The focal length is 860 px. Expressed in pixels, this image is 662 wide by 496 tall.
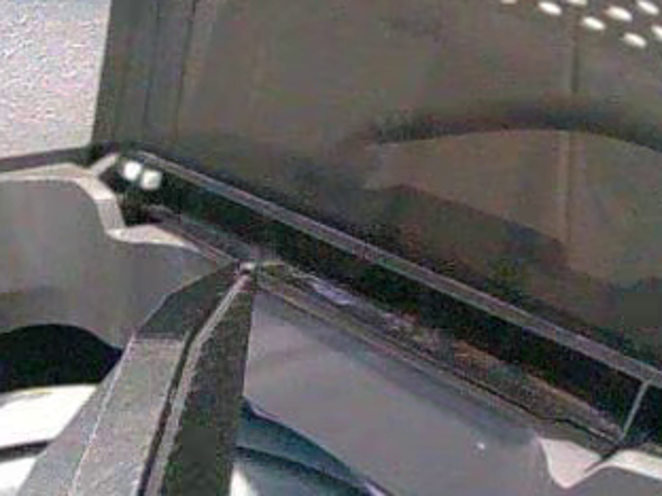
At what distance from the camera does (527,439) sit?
0.31m

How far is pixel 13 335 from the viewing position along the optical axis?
0.48 metres

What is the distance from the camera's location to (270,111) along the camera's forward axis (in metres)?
0.42

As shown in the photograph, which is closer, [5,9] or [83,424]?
[83,424]

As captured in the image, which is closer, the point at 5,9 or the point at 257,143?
the point at 257,143

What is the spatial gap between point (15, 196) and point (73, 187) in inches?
1.15

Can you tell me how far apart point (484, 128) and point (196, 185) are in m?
0.17

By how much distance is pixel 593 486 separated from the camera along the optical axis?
0.911ft

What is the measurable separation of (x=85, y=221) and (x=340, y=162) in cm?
15.2

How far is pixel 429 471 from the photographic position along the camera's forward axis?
350 mm

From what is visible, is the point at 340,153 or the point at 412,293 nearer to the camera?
the point at 412,293

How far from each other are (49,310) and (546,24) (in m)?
0.31

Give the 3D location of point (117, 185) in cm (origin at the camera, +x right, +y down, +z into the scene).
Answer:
(-11.5, -3.5, 47.1)

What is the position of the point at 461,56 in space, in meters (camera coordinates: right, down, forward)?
(0.053, -0.078, 0.340)

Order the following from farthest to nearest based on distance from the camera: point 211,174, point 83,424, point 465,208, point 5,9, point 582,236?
point 5,9
point 211,174
point 465,208
point 582,236
point 83,424

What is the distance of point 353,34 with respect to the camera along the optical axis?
0.38 meters

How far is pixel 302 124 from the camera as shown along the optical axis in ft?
1.35

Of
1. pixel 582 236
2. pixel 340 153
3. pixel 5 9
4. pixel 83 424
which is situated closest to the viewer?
pixel 83 424

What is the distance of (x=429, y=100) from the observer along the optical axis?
356 millimetres

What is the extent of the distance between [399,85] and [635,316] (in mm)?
140

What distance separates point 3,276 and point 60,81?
8.87 inches

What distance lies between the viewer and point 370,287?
37.5cm

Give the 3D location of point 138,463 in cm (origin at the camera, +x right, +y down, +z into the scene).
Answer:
(-1.6, 1.8, 7.5)
